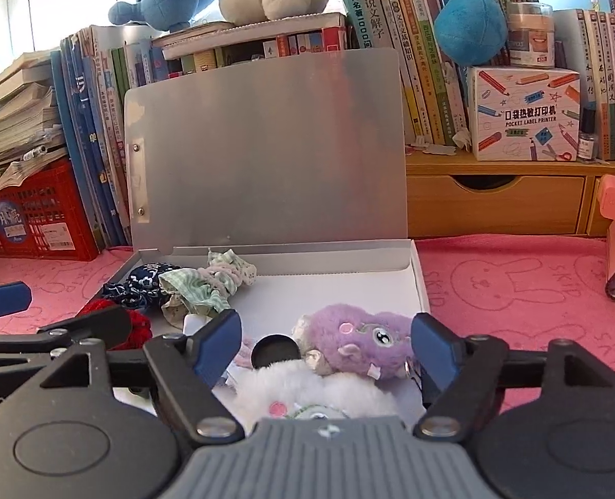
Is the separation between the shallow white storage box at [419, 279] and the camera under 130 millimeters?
No.
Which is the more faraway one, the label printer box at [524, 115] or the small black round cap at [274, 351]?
label printer box
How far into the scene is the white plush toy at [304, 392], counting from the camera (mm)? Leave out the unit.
198
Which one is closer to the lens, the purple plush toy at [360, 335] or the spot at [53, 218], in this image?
purple plush toy at [360, 335]
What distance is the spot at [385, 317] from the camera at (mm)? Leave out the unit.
252
